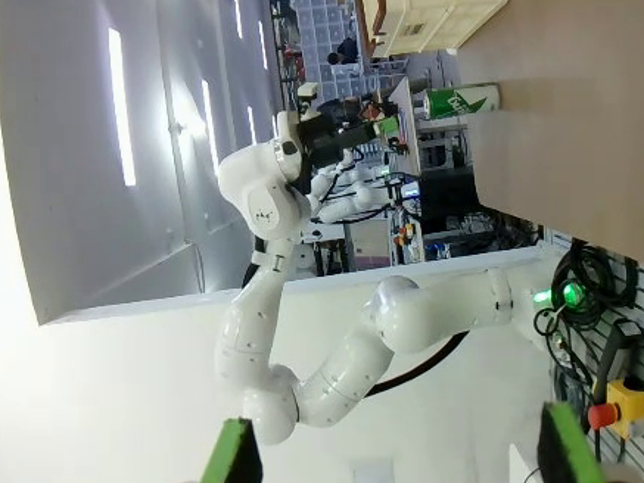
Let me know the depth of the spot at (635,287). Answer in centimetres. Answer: Depth: 72.3 centimetres.
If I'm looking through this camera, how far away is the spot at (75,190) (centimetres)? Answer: Around 290.1 centimetres.
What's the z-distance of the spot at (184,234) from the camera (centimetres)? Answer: The camera is 480.6 centimetres from the spot at (184,234).
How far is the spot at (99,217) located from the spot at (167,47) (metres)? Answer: 2.164 metres or so.
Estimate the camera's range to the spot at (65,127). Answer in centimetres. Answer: The camera is 280.4 centimetres from the spot at (65,127).
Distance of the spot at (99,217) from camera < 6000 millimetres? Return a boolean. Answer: True
